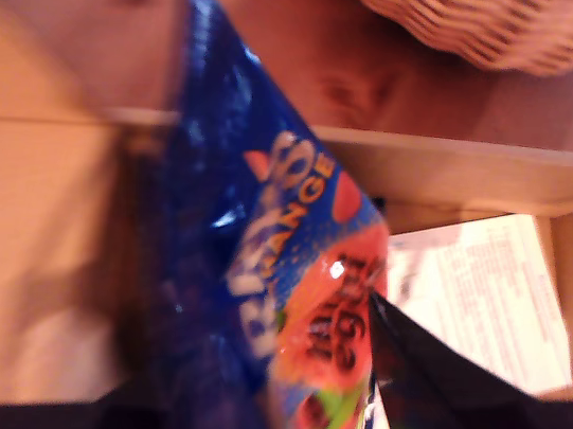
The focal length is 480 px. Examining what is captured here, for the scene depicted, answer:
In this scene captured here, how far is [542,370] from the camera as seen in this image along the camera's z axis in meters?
0.217

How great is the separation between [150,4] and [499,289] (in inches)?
8.39

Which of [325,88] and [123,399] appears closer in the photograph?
[123,399]

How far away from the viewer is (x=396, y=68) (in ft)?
0.799

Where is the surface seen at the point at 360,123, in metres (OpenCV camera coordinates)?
(0.036, -0.045, 0.233)

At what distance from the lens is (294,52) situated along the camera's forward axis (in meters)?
0.237

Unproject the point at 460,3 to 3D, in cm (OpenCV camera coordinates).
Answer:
(6.9, -8.4, 19.0)

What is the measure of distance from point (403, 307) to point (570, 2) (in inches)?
5.40

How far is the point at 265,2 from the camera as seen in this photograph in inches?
9.48

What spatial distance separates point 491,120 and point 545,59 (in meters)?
0.040

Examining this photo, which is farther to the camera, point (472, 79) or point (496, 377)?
point (472, 79)

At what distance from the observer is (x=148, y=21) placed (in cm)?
22.8

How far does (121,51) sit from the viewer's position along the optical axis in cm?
22.2

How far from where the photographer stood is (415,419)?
0.094m

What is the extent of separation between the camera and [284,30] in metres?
0.239

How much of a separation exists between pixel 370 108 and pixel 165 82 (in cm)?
9.9

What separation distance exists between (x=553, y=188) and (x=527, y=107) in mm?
77

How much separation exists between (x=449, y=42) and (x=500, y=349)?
14.1 cm

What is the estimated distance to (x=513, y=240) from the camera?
23.0 cm

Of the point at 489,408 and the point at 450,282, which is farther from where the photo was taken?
the point at 450,282

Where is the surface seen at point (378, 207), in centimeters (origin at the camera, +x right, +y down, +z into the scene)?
(4.3, -0.3, 22.0)
